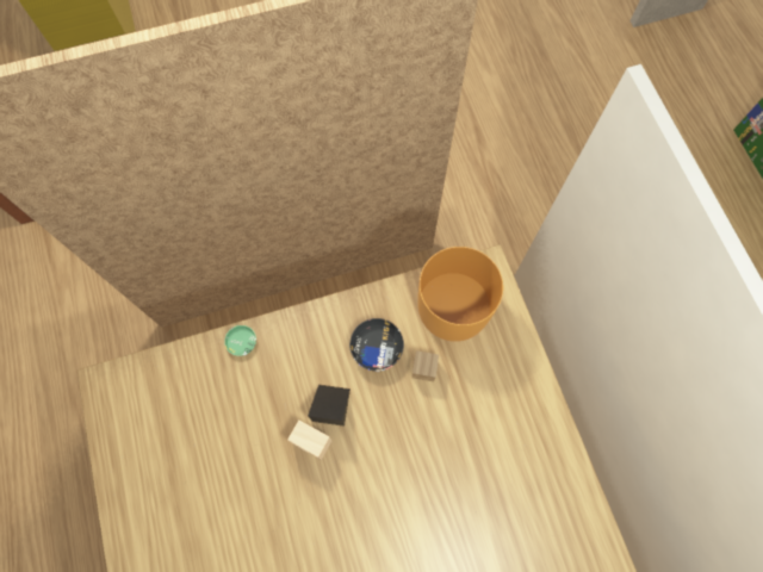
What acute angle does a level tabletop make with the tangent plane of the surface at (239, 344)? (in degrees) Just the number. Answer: 0
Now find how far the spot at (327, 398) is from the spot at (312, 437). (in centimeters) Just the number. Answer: 8.1
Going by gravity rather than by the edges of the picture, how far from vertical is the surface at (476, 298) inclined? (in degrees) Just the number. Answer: 90
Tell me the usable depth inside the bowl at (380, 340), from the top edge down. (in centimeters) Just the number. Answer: 2.2
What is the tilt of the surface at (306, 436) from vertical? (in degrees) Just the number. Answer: 90
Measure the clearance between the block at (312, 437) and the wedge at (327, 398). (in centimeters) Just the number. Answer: 1.2
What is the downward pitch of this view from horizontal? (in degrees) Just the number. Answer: 70
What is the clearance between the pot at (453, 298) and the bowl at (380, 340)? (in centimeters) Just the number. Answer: 4.8
